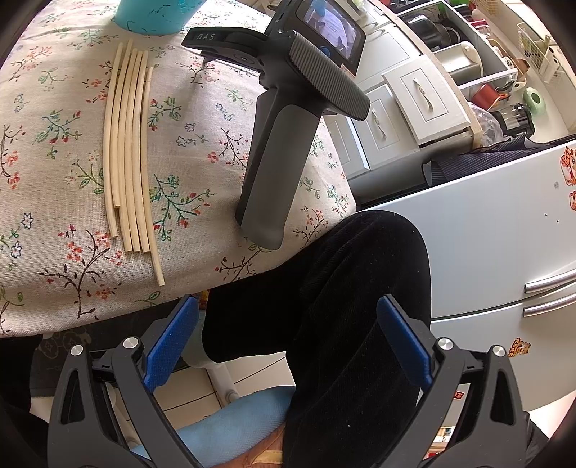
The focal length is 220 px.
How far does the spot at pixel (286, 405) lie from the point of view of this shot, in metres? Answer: about 0.224 m
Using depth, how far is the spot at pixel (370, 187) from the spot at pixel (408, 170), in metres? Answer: about 0.220 m
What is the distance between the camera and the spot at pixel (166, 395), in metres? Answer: about 0.387 m
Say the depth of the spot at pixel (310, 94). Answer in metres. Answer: about 0.119 m
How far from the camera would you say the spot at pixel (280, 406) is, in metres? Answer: about 0.221 m
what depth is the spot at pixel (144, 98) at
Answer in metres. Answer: about 0.126 m
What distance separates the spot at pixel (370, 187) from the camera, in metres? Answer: about 1.003 m
